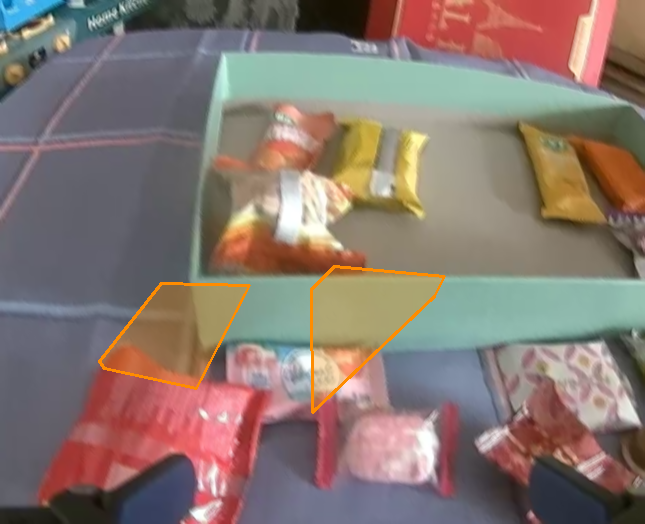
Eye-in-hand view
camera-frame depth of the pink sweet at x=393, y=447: 21.4cm
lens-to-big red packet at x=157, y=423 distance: 20.0cm
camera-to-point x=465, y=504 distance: 21.0cm
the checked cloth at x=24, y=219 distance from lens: 31.3cm
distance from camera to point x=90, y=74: 46.6cm
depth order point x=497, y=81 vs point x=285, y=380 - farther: point x=497, y=81
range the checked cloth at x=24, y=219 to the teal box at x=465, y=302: 28.4cm
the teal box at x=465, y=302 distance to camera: 24.3cm
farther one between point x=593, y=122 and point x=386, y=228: point x=593, y=122
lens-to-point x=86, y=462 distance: 18.8cm
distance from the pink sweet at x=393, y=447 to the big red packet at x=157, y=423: 10.1cm
